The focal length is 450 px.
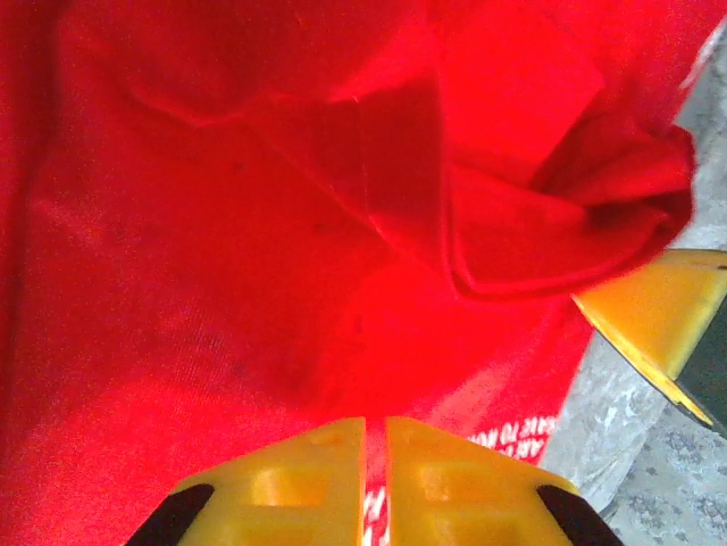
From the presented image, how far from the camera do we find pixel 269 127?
3.06 inches

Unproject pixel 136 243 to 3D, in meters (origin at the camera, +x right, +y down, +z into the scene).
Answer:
(-0.039, -0.005, 0.074)

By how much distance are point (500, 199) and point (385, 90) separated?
47 mm

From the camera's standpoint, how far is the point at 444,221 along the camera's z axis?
0.311ft

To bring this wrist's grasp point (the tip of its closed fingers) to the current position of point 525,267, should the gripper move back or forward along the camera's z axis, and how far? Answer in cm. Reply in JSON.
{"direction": "forward", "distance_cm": 2.2}

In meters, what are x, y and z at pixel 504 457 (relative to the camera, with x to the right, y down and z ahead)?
(0.022, 0.030, 0.072)

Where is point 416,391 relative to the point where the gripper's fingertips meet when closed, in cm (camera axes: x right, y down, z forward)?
(1.2, -0.1, 3.7)

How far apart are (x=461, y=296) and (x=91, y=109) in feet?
0.257

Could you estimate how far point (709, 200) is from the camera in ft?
1.034

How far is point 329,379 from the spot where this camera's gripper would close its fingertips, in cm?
2.0

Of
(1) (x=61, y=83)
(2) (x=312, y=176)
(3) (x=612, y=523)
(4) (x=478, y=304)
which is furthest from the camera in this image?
(3) (x=612, y=523)

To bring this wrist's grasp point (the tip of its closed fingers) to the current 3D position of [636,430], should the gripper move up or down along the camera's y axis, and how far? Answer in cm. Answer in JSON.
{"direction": "down", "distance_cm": 14.4}

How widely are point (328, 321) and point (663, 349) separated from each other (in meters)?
0.100

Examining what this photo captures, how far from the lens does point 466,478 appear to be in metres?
0.071

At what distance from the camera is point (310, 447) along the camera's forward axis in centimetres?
7.5

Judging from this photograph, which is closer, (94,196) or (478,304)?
(94,196)

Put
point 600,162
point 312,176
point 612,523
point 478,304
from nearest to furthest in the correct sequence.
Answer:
point 312,176 < point 478,304 < point 600,162 < point 612,523

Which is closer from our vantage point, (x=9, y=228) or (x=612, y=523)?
(x=9, y=228)

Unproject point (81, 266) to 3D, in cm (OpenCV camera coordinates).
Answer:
(-4.6, -0.1, 7.1)

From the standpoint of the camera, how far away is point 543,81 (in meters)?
0.110

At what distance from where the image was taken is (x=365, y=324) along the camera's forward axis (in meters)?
0.110

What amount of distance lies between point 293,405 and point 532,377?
0.115 meters

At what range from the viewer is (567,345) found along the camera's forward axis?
19.4 centimetres

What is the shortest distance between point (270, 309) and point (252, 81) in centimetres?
4.4

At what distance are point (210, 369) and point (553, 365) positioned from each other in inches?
6.10

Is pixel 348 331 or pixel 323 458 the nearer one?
pixel 323 458

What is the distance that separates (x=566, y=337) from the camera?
189 mm
